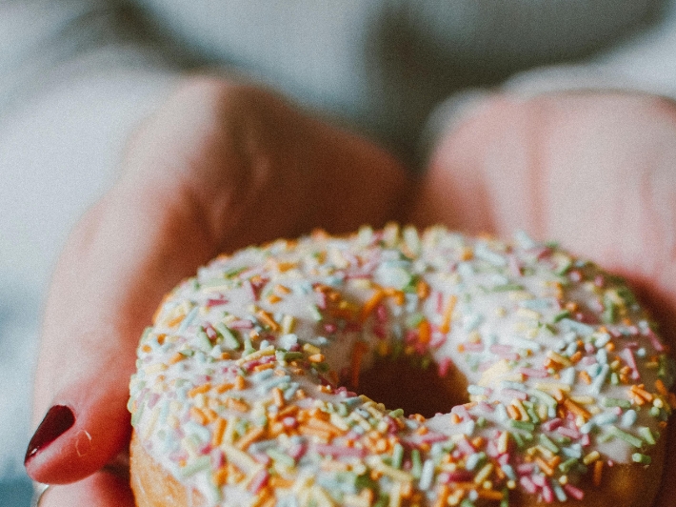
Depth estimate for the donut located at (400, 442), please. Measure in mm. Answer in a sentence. The photo places the donut located at (400, 442) at a depth of 216 millimetres.
